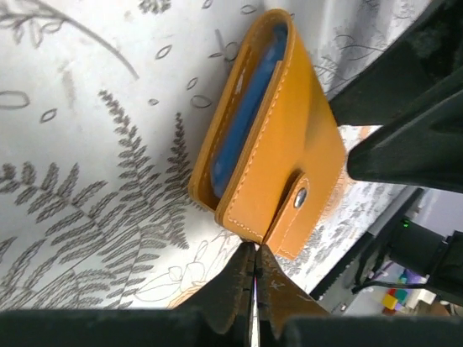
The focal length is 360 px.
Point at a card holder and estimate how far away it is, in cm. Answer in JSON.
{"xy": [268, 203], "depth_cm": 13.9}
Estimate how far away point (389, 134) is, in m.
0.137
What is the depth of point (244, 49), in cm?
12.7
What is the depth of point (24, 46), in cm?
7.8
